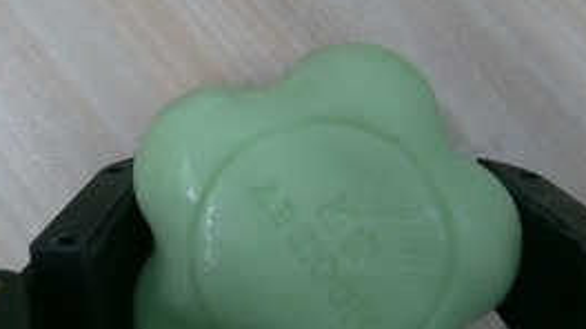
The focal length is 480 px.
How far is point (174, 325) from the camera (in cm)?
7.2
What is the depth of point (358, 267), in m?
0.066
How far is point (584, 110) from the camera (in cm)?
11.1
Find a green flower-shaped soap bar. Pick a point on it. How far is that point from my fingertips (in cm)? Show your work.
Where the fingertips would meet: pixel (303, 188), depth ≈ 11.2 cm
Green flower-shaped soap bar: pixel (336, 230), depth ≈ 6.6 cm
Ahead = object depth - fingertip depth = 6.6 - 11.2 = -4.6 cm
Right of the fingertips ≈ 0.1 cm
Down from the fingertips ≈ 0.2 cm
Distance = √(ahead² + right² + down²) = √((-4.6)² + 0.1² + 0.2²) = 4.6 cm
